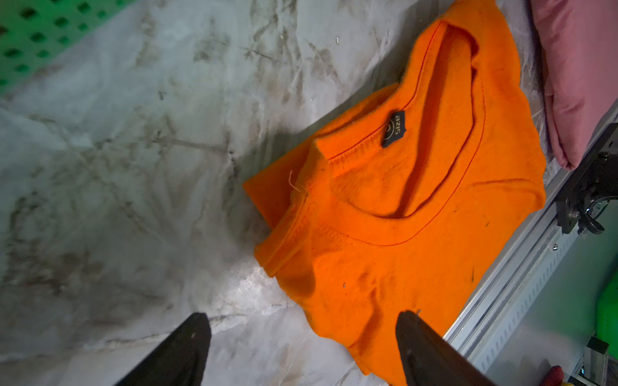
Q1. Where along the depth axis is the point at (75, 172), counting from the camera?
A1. It's roughly 9.0cm from the lens.

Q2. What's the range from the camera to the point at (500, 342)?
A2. Maybe 29.9cm.

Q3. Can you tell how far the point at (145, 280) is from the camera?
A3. I'd estimate 10.6cm.

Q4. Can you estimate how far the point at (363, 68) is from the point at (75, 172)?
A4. 16.0cm

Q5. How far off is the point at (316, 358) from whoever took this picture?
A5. I'd say 16.1cm.

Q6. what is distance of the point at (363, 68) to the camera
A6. I'd estimate 14.2cm.

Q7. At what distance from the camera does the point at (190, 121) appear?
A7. It's roughly 10.5cm from the lens.

